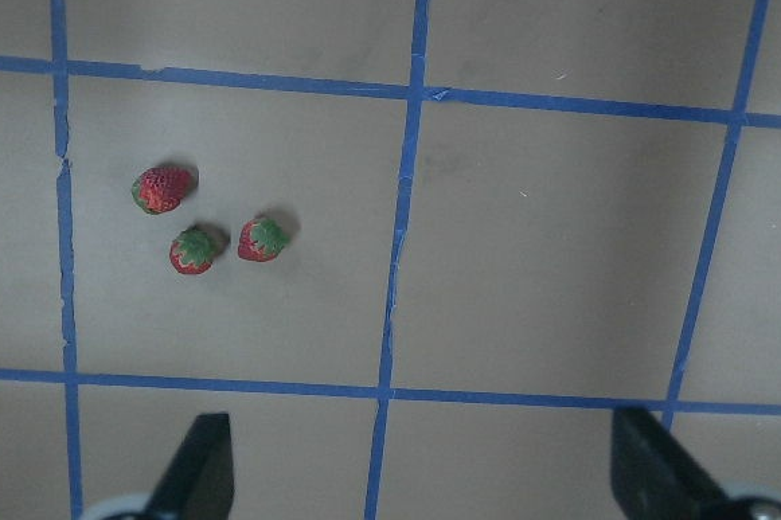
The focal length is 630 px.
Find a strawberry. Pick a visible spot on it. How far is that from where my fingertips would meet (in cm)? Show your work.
Where the fingertips would meet: at (418, 424), depth ≈ 16.0 cm
Strawberry: at (262, 237), depth ≈ 42.9 cm
Ahead = object depth - fingertip depth = 42.9 - 16.0 = 26.9 cm
Right of the fingertips ≈ -8.6 cm
Down from the fingertips ≈ -3.2 cm
Distance = √(ahead² + right² + down²) = √(26.9² + (-8.6)² + (-3.2)²) = 28.4 cm
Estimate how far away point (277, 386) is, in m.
0.49
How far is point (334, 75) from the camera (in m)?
0.43
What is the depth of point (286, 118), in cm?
43.6
